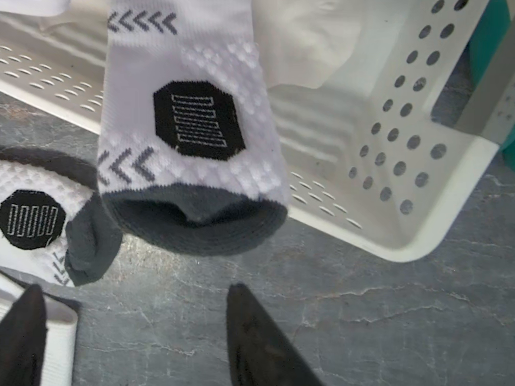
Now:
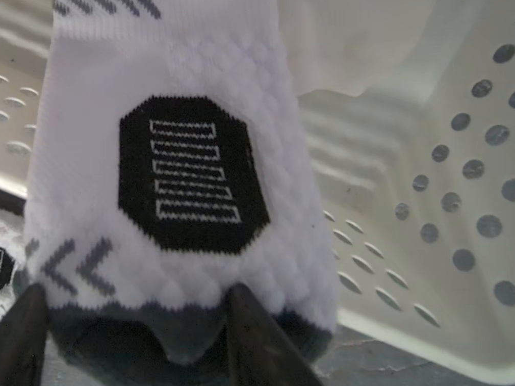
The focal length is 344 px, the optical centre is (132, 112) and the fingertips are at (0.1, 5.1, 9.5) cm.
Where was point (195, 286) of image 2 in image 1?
[203, 176]
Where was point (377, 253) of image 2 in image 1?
[330, 197]
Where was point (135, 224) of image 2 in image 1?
[166, 143]
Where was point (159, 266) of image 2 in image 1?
[181, 163]
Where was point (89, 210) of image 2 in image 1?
[139, 135]
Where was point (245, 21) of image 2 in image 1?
[231, 36]
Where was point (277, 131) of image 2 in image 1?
[250, 99]
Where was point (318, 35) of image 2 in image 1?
[283, 47]
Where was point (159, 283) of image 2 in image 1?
[182, 172]
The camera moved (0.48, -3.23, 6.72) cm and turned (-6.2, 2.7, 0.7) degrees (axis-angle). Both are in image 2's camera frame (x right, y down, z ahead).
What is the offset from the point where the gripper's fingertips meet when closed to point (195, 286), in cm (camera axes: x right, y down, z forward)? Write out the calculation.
Match in image 1: (203, 176)
Lens distortion: small
Without the rotation = (203, 176) rotated by (6.2, -2.7, -0.7) degrees = (186, 137)
Disparity in y = 137 - 286 = -149 px
Pixels from centre = 137 - 112 = 25 px
Depth = (focal length * move down - pixels from centre * move ahead) / disparity = (344 * (-3.23) - 25 * 6.72) / (-149) = (-1111.12 - 168) / (-149) = -1279.12 / (-149) = 8.6 cm
Right of the camera ≈ 1.6 cm
Down from the camera ≈ 4.1 cm
From the fingertips = (right, down, depth) - fingertips = (1.6, 4.1, 8.6) - (0.1, 5.1, 9.5) = (1.5, -1.0, -0.9) cm
Between the fingers? maybe
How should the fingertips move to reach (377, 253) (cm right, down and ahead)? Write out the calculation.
Match in image 1: (330, 197)
Lens distortion: small
Without the rotation = (330, 197) rotated by (6.2, -2.7, -0.7) degrees = (306, 155)
Disparity in y = 155 - 253 = -98 px
Pixels from centre = 155 - 112 = 43 px
Depth = (focal length * move down - pixels from centre * move ahead) / disparity = (344 * (-3.23) - 43 * 6.72) / (-98) = (-1111.12 - 288.96) / (-98) = -1400.08 / (-98) = 14.3 cm
Right of the camera ≈ 10.2 cm
Down from the camera ≈ 5.5 cm
From the fingertips = (right, down, depth) - fingertips = (10.2, 5.5, 14.3) - (0.1, 5.1, 9.5) = (10.1, 0.4, 4.8) cm
Between the fingers? no
